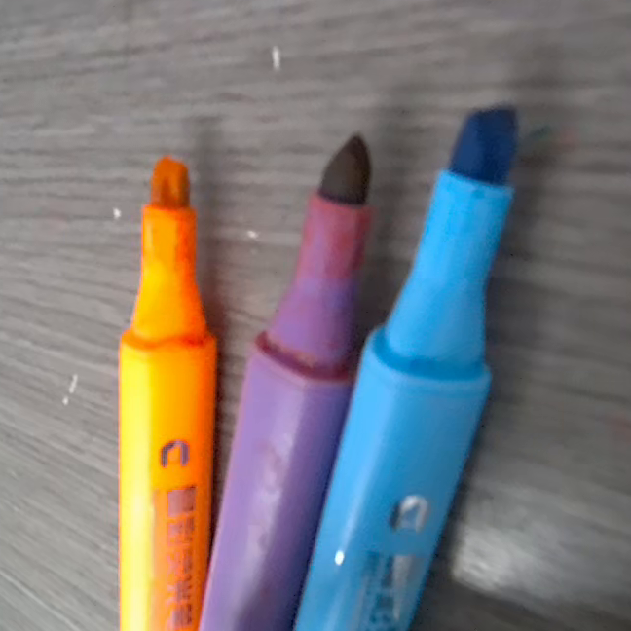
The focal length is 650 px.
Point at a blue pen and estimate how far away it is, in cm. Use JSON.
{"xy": [420, 390], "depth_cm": 7.1}
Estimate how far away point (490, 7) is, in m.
0.07
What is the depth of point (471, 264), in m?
0.07
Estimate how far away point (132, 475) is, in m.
0.11
